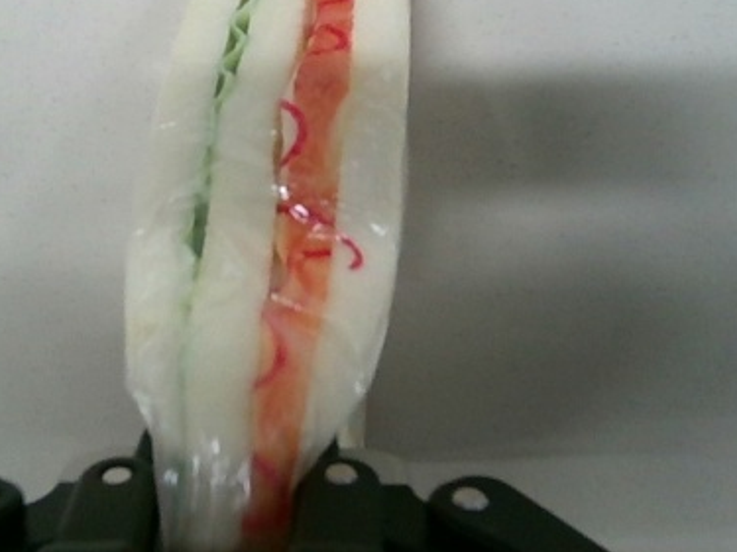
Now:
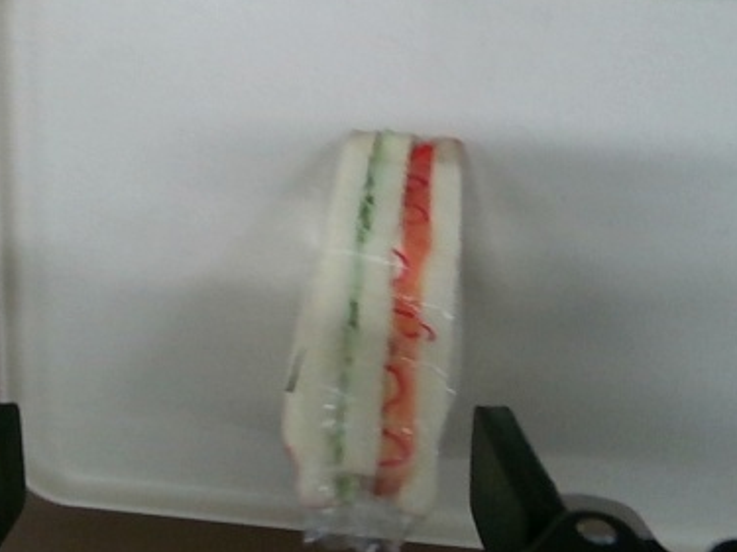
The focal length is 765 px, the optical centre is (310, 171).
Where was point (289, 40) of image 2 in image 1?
out of view
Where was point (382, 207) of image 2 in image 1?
[264, 33]
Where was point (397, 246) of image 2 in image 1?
[292, 95]
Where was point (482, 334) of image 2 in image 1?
[483, 253]
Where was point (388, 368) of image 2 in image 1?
[276, 320]
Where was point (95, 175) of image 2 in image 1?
out of view
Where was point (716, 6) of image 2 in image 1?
out of view
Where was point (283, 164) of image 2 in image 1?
[120, 3]
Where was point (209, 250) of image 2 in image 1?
[30, 163]
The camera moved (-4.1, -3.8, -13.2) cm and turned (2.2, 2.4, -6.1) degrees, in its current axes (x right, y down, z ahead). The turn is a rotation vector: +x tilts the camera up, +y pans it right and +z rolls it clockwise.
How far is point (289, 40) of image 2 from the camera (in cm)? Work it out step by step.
Match in image 1: out of view, so can't triangulate
Estimated depth ~ 31.6 cm
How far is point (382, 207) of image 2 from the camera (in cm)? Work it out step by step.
Match in image 1: (264, 33)
Lens distortion: small
Without the rotation = (264, 33) rotated by (-2.2, -2.4, 6.1) degrees = (246, 57)
Shift in y = 57 - 207 = -150 px
Pixels from centre = 57 - 171 = -114 px
Depth = (focal length * move down - pixels from centre * move ahead) / shift = (765 * (-3.8) - (-114) * (-13.2)) / (-150) = (-2907 - 1504.8) / (-150) = -4411.8 / (-150) = 29.4 cm
